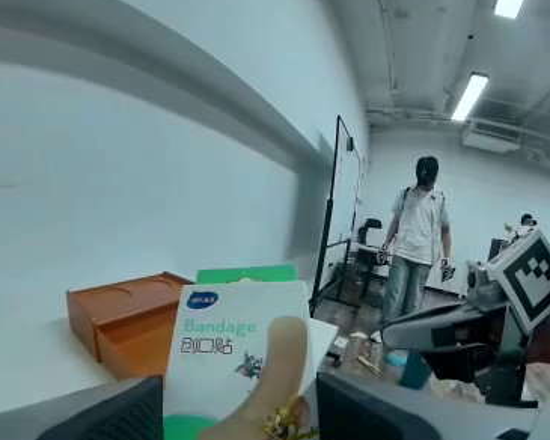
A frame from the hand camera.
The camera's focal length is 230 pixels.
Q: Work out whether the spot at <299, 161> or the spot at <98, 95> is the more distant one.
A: The spot at <299, 161>.
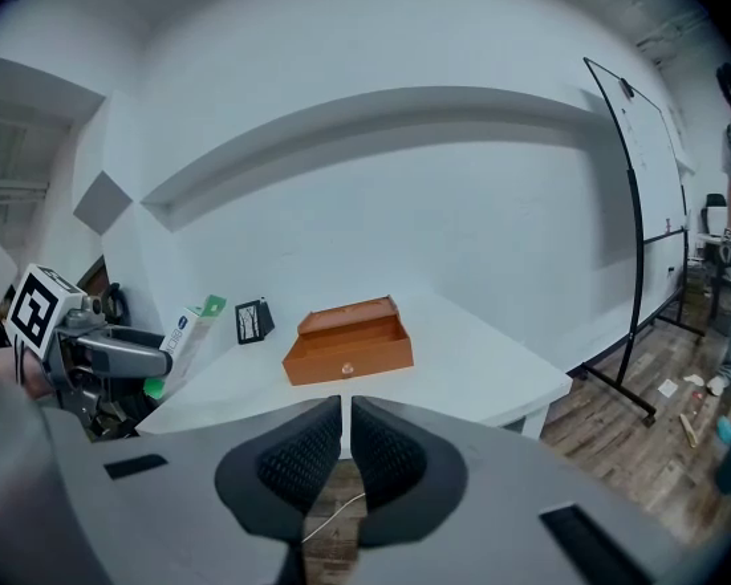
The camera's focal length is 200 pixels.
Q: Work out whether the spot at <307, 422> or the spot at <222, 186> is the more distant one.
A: The spot at <222, 186>.
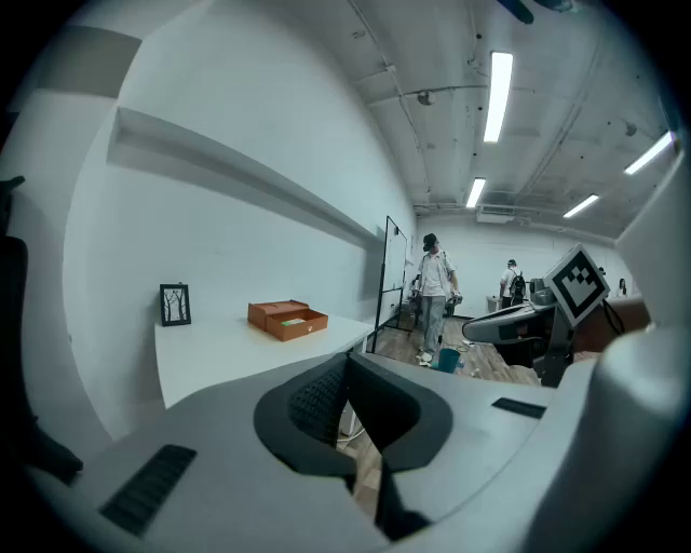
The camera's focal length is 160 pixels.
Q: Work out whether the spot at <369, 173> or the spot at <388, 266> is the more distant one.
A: The spot at <388, 266>.
